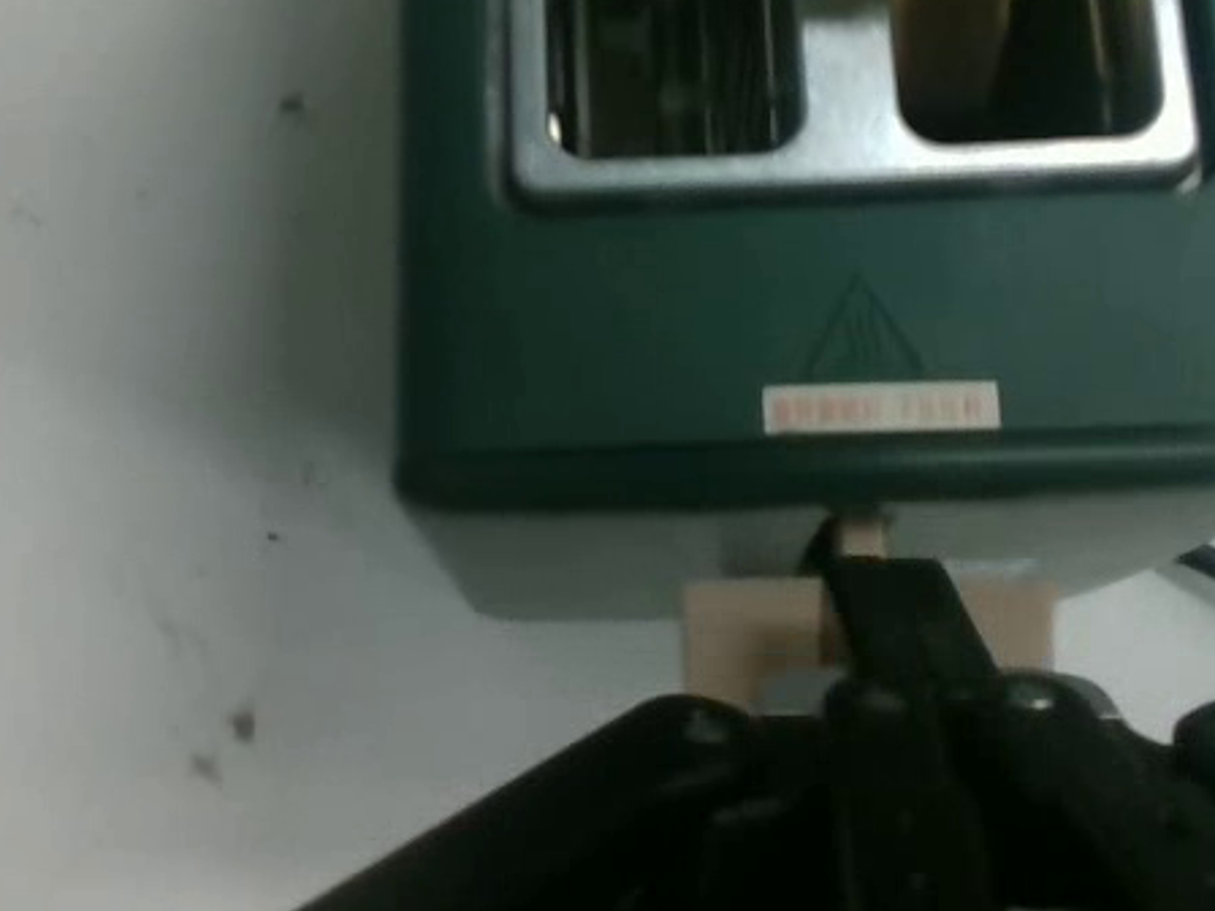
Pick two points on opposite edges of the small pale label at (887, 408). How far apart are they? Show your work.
Actual span: about 3.0 cm
Edges: (762, 412), (998, 405)
Span in pixels = sqrt((998 - 762)^2 + (412 - 405)^2) = 236 px
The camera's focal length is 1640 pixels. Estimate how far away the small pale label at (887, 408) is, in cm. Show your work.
Distance = focal length * actual span / span in pixels = 1640 * 3.0 / 236 = 20.8 cm
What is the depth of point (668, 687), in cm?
35.6
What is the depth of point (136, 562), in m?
0.366
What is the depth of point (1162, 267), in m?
0.217
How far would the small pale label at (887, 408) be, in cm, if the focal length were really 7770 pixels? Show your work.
Distance = focal length * actual span / span in pixels = 7770 * 3.0 / 236 = 98.8 cm
